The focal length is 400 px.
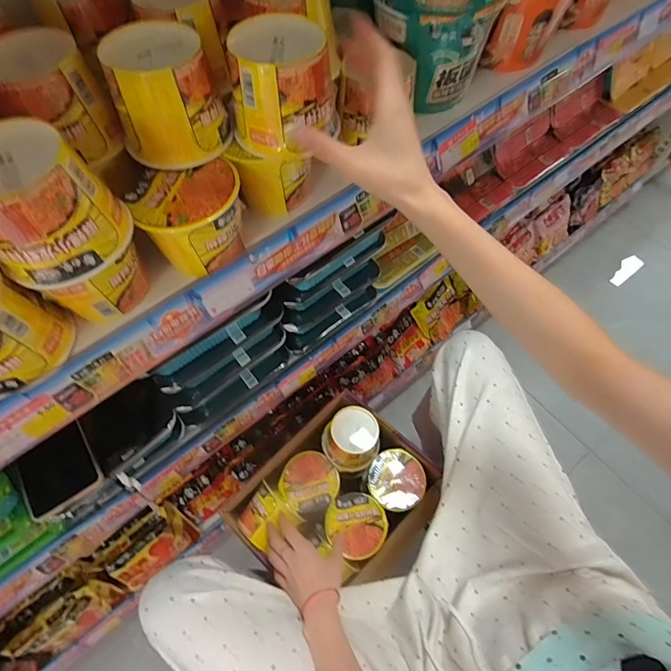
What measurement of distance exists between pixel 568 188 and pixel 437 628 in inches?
49.16

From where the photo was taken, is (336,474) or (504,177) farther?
(504,177)

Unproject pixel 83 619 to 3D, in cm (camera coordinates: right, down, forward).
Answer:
(-47.5, 53.5, 75.8)

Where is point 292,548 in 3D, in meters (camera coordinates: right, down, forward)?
(-0.059, 0.292, 0.552)

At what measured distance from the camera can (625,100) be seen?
948 millimetres

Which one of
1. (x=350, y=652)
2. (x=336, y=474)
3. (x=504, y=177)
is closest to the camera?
(x=350, y=652)

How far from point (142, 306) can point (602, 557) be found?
1.920 feet

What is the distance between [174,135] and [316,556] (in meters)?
0.515

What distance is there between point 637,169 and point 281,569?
1.708m

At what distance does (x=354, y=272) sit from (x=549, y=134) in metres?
0.616

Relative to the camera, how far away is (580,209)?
4.200ft

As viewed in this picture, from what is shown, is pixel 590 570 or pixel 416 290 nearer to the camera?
pixel 590 570

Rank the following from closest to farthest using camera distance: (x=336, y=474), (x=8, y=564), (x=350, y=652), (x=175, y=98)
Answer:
(x=175, y=98) < (x=350, y=652) < (x=8, y=564) < (x=336, y=474)

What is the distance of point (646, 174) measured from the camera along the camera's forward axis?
149.1 cm

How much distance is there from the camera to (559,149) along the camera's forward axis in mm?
860

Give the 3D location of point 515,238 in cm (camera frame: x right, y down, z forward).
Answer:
(51.5, -27.8, 115.4)

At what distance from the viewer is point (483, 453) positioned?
57.4 centimetres

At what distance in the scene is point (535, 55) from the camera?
547mm

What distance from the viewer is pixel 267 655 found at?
0.448 metres

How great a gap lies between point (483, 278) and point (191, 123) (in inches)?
11.05

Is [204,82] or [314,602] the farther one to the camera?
[314,602]

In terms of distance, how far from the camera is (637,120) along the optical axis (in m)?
1.028

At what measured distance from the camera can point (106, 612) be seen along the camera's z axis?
81.1 centimetres
